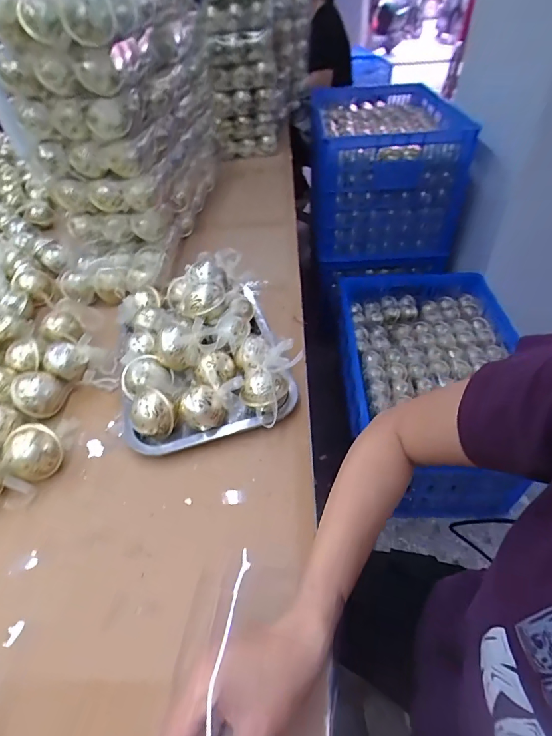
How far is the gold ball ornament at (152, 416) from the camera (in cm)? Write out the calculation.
Opposite edges: (153, 388), (153, 438)
Actual size ≈ 5.7 cm
Size in the image = 438 - 388 = 50 px
Focal length ≈ 400 px
Distance = focal length * actual size / size in the image = 400 * 5.7 / 50 = 45.6 cm
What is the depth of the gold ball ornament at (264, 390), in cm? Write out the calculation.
Opposite edges: (240, 390), (288, 390)
Actual size ≈ 5.7 cm
Size in the image = 288 - 240 = 48 px
Distance = focal length * actual size / size in the image = 400 * 5.7 / 48 = 47.5 cm
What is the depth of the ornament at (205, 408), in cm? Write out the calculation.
Opposite edges: (178, 409), (227, 409)
Actual size ≈ 5.7 cm
Size in the image = 227 - 178 = 49 px
Distance = focal length * actual size / size in the image = 400 * 5.7 / 49 = 46.5 cm
